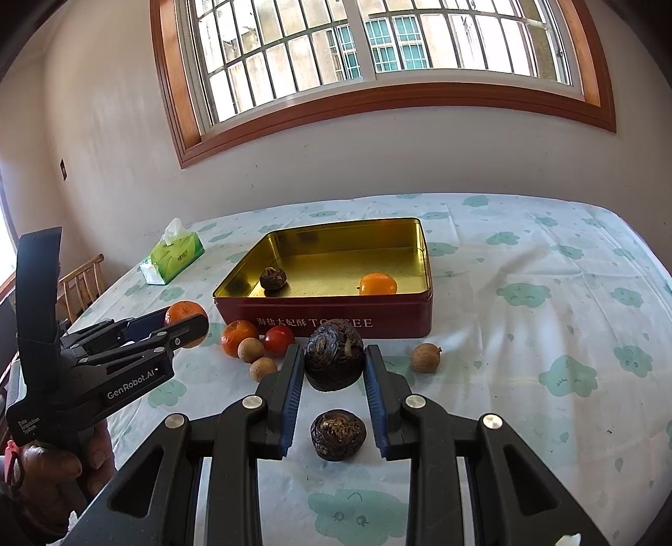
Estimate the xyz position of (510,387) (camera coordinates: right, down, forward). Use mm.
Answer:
(144, 91, 164)

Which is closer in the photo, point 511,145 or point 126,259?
point 511,145

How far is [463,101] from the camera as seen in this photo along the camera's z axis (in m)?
0.509

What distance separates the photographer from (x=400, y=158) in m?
0.661

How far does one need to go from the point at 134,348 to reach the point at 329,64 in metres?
1.022

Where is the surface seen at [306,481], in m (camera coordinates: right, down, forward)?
(-0.020, 0.145, 0.139)

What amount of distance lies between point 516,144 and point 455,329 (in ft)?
2.032

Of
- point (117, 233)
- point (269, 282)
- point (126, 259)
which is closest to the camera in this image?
point (269, 282)

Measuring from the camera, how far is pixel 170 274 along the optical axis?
0.467m

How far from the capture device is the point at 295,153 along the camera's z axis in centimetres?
74.6

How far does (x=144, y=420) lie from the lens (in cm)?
19.1

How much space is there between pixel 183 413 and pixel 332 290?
9.07 inches

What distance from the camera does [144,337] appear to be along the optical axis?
6.98 inches

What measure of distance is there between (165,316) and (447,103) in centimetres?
73.0

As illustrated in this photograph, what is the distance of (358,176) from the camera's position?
0.728 m

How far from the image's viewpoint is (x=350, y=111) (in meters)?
0.622

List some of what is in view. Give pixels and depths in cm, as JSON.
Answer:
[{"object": "tin", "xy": [292, 307], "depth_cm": 25.1}, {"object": "wrinkled fruit", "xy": [272, 279], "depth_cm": 34.7}, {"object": "dark fruit", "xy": [333, 358], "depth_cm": 11.0}, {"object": "tissue pack", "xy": [173, 257], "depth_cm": 47.3}, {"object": "desk", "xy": [525, 337], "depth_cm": 19.9}, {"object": "orange", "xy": [186, 313], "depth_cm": 19.1}]

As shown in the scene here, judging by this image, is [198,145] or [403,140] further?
[198,145]
